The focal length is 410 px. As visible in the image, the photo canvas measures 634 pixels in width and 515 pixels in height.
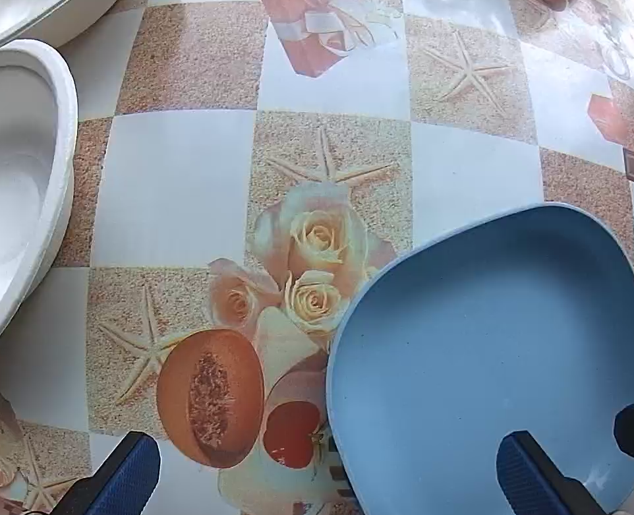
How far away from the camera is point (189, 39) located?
162 millimetres

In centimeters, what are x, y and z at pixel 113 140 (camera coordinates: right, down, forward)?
(-8.6, -5.3, 15.2)

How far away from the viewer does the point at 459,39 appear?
6.79 inches

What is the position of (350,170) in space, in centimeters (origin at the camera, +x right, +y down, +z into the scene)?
(1.3, -3.4, 15.7)

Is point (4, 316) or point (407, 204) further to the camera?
point (407, 204)

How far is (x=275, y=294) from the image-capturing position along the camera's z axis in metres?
0.148

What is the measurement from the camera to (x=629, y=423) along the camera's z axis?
0.105m

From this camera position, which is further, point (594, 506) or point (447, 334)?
point (447, 334)

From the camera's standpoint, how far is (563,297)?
152 millimetres

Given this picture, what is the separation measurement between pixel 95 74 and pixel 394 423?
0.201 meters

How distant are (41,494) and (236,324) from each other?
0.123m

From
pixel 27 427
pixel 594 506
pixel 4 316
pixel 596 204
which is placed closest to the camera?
pixel 594 506

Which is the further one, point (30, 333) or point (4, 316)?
point (30, 333)

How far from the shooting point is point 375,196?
0.512 feet

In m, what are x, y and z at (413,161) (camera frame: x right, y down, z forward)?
(0.039, -0.040, 0.159)

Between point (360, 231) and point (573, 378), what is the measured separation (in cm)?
11.5

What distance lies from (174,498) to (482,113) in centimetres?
20.9

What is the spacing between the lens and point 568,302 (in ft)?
0.500

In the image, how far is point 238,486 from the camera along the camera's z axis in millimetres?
135

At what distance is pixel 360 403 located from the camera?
0.431 feet

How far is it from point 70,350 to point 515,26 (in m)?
0.266

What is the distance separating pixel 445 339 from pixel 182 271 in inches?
4.05

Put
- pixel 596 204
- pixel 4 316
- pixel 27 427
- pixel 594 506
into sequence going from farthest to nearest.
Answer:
pixel 596 204 > pixel 27 427 > pixel 4 316 > pixel 594 506
